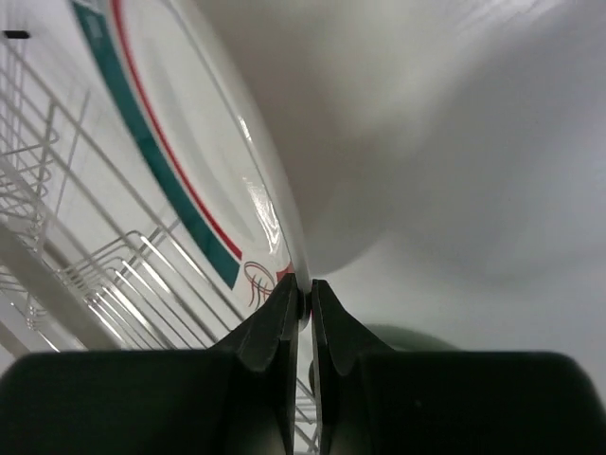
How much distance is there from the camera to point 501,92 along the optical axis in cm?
13.2

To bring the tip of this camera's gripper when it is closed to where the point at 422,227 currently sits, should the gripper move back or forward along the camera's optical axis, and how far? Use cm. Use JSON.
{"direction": "forward", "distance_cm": 3.0}

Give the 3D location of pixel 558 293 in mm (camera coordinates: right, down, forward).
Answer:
(108, 27, 160)

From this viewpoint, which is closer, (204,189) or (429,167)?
(429,167)

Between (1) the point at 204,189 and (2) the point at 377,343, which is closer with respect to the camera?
(2) the point at 377,343

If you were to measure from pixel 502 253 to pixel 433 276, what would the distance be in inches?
1.45

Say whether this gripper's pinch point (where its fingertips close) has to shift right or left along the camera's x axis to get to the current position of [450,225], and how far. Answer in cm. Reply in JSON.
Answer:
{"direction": "right", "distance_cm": 6.7}

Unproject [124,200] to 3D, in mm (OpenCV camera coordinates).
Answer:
(-160, -27, 320)

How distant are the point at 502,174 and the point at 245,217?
0.133 m

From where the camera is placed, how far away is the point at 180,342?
0.426 m

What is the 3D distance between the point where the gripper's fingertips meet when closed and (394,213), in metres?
0.063

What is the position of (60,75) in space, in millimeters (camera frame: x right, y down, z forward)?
(-185, -116, 272)

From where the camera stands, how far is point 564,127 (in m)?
0.127

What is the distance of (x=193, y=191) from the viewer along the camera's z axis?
234mm

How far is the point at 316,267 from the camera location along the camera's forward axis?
0.234 m

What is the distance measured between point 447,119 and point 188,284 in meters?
0.260

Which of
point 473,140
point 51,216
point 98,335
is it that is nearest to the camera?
point 473,140

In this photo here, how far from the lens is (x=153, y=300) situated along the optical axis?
402 mm

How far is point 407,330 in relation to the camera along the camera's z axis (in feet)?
0.725

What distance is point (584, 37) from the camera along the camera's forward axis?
113mm

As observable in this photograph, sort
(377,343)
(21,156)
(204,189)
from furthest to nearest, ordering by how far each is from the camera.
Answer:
(21,156) > (204,189) > (377,343)

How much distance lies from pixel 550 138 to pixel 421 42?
2.28 inches

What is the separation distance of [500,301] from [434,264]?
0.035m

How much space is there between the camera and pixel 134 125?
0.243 metres

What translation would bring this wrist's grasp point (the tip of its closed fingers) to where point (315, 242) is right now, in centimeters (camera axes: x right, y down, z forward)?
(0.6, -1.6, 7.3)

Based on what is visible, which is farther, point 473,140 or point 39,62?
point 39,62
